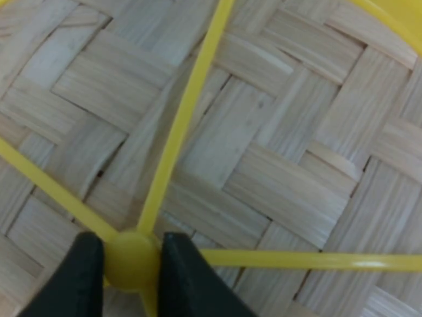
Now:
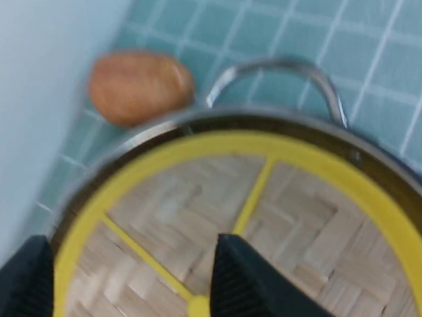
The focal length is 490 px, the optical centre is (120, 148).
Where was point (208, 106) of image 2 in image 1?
out of view
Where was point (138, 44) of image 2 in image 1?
out of view
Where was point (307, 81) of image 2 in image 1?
out of view
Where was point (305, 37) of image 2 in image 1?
out of view
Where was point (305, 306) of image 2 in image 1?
on the gripper
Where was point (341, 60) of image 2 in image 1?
out of view
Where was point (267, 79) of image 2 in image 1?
out of view
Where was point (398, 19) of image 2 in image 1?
out of view
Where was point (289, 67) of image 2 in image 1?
out of view
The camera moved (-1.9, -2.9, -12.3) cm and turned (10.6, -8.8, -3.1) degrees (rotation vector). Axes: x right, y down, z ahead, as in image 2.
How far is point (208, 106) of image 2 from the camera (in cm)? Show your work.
Same point in image 1: out of view, so can't triangulate
Estimated depth ≈ 30.5 cm
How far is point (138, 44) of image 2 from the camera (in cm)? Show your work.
Same point in image 1: out of view, so can't triangulate
Estimated depth ≈ 43.0 cm
